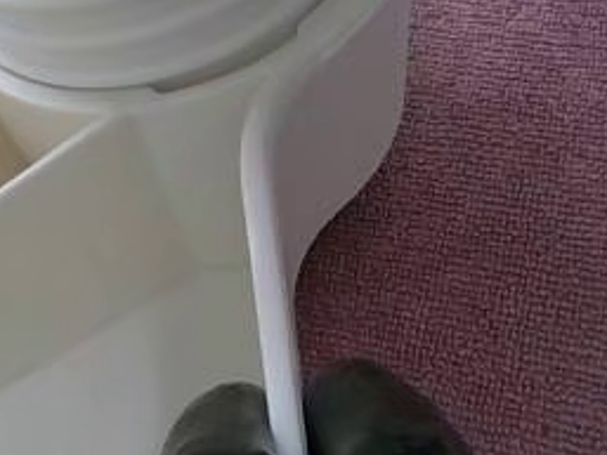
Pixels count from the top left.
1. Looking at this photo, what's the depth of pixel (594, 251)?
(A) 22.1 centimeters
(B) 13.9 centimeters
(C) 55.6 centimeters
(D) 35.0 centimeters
(B)
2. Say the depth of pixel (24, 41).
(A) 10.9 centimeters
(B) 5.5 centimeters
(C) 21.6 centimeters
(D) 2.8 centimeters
(A)
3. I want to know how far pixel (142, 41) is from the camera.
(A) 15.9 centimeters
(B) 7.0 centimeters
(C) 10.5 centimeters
(C)
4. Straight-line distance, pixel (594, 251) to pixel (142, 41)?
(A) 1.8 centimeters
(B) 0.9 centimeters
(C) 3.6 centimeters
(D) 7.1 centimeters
(D)
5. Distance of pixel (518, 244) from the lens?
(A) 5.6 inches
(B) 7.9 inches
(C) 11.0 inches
(A)
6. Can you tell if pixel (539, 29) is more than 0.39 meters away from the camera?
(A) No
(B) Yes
(A)
